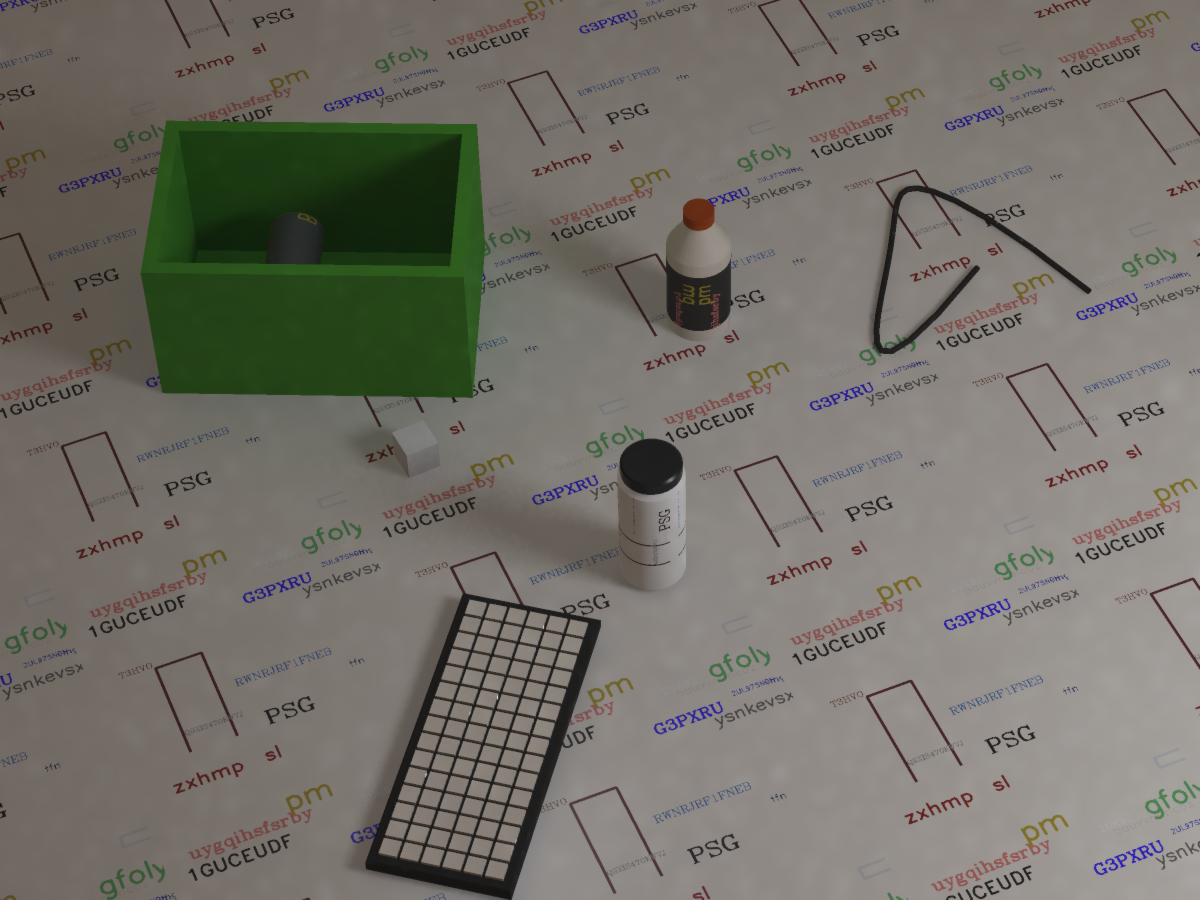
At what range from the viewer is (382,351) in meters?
3.28

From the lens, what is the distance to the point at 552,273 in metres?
3.43

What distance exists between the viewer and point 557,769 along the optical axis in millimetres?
3046

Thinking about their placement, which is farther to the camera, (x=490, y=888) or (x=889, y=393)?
(x=889, y=393)

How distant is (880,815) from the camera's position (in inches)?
118.39

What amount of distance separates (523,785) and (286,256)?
0.62m

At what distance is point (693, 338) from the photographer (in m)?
3.36

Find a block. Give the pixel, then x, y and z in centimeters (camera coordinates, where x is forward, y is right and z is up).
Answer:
[416, 449], at (324.3, -17.2, 0.0)

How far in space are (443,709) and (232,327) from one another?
17.57 inches

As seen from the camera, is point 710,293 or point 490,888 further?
point 710,293

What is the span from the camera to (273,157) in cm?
335.1

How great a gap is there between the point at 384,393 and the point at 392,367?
39 millimetres

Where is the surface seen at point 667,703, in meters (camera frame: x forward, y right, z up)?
(3.089, 0.060, -0.226)

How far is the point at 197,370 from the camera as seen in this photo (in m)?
3.31

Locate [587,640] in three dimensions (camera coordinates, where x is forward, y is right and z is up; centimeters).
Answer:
(311.8, -1.1, -17.1)

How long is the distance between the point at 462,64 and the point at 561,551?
2.165 feet

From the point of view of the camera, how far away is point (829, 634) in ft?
10.28
